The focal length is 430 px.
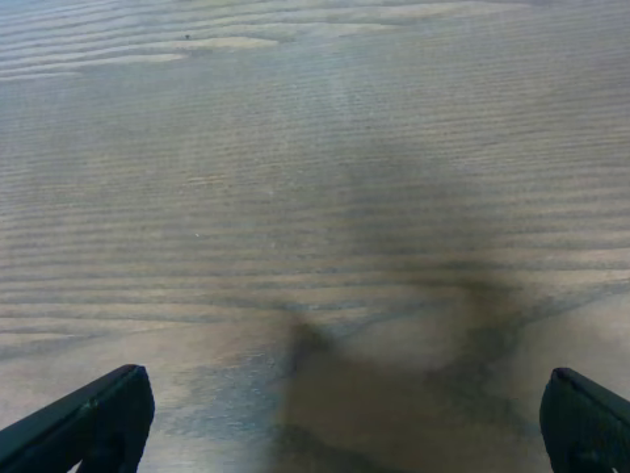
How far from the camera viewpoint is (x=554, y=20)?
0.244 meters

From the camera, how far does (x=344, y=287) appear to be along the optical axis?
19.0cm

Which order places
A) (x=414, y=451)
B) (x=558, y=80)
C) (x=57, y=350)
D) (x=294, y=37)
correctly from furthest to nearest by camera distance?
1. (x=294, y=37)
2. (x=558, y=80)
3. (x=57, y=350)
4. (x=414, y=451)

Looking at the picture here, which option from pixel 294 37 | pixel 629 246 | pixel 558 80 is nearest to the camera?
pixel 629 246

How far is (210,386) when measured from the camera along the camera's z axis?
7.11 inches

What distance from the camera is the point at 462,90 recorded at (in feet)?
0.759

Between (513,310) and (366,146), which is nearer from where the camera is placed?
(513,310)

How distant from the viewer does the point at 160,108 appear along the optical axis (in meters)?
0.263

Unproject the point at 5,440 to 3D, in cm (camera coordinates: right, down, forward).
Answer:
(-4.5, 3.0, 6.4)

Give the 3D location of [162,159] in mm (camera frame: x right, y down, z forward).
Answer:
(-85, -43, 244)

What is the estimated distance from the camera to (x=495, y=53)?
0.787 feet

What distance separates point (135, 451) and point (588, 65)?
27.1 cm

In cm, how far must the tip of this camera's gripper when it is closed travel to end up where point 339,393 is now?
8.1

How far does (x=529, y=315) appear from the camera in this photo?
0.559 ft

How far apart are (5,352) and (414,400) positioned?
186 mm

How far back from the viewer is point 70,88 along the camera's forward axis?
286 mm

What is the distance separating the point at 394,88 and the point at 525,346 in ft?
0.502

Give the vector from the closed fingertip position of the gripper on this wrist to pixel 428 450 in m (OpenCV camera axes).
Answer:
(0.037, 0.045, 0.060)

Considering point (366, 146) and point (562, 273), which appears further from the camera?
point (366, 146)

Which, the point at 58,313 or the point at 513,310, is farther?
the point at 58,313

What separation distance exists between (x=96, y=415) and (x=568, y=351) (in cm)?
16.3

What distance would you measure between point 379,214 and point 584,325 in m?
0.099

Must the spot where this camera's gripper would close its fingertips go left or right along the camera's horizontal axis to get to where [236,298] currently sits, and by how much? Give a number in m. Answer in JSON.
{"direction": "left", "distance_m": 0.040}

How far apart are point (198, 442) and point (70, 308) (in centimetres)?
9.4

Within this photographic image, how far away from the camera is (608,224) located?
0.182m

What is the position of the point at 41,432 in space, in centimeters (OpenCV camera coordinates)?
(-4.1, 3.0, 6.7)

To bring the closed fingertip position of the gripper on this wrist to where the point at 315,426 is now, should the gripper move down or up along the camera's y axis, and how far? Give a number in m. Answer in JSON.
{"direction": "down", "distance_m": 0.040}
